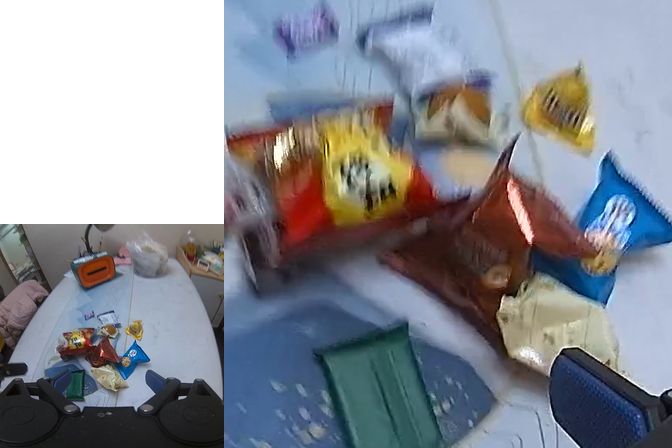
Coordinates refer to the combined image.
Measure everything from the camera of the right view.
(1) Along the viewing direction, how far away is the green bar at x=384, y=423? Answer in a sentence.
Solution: The distance between the lens and the green bar at x=384, y=423 is 32.8 cm.
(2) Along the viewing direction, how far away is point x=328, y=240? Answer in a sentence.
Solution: The scene depth at point x=328, y=240 is 32.9 cm.
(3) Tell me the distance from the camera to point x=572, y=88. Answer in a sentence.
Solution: Seen from the camera, point x=572, y=88 lies at a depth of 42.7 cm.
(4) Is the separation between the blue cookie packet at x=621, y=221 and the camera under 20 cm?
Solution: No
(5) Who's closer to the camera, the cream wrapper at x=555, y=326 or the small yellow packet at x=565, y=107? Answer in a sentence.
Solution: For the cream wrapper at x=555, y=326 versus the small yellow packet at x=565, y=107, closer to the camera is the cream wrapper.
